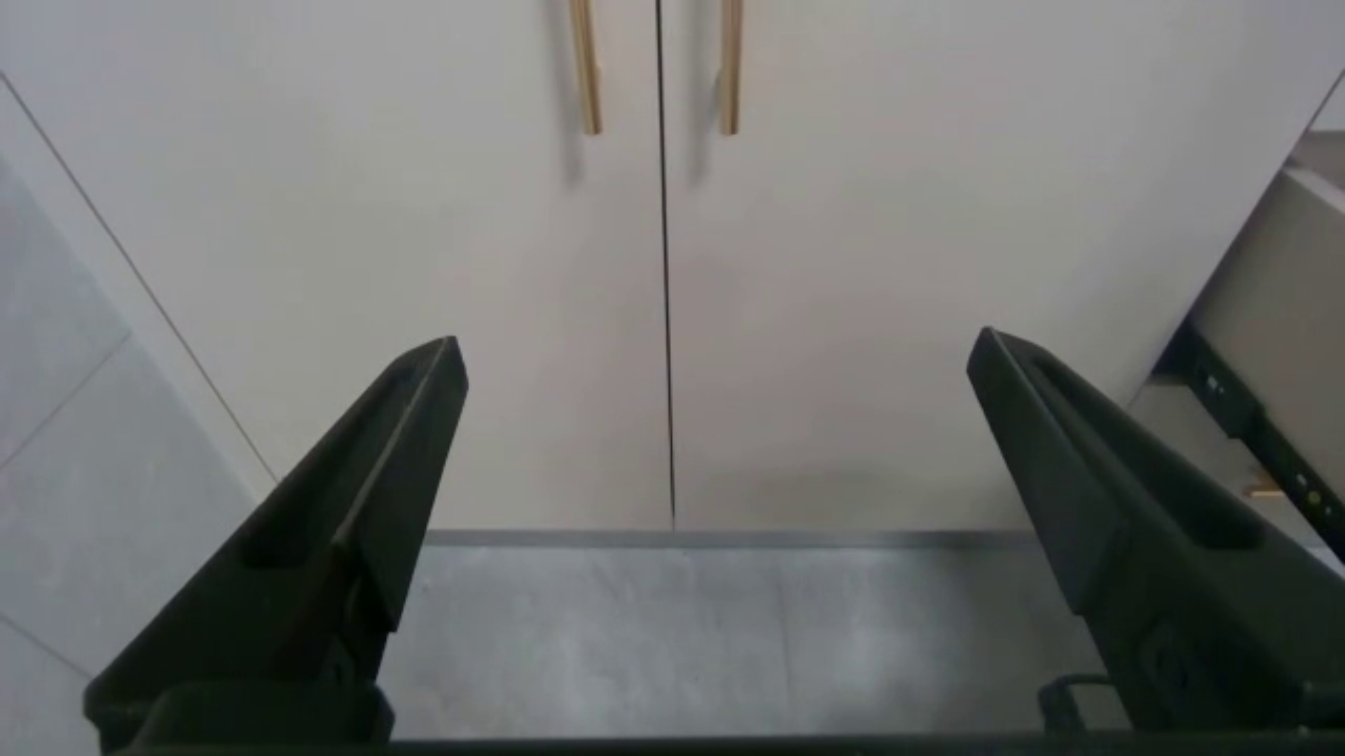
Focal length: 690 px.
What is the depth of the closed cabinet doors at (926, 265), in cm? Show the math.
True size ≈ 35.7 cm
Endpoints: (671, 265), (1215, 265)
Apparent size = 1215 - 671 = 544 px
Depth = focal length × true size / apparent size = 690 × 35.7 / 544 = 45.3 cm
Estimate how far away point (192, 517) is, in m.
0.556
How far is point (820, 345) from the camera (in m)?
0.478
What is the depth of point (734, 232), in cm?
41.4
